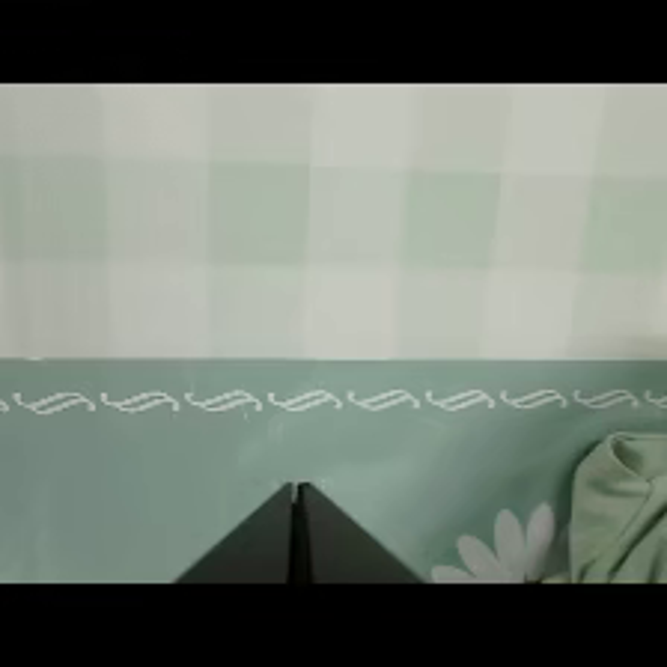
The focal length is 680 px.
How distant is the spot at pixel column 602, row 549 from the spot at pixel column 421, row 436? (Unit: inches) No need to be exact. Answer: 4 in
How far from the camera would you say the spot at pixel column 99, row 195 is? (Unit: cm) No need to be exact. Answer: 27 cm
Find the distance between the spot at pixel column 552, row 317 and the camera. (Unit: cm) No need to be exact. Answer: 31 cm
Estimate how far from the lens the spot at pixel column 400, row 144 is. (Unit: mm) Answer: 279 mm
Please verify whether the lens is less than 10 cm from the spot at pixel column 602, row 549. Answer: no
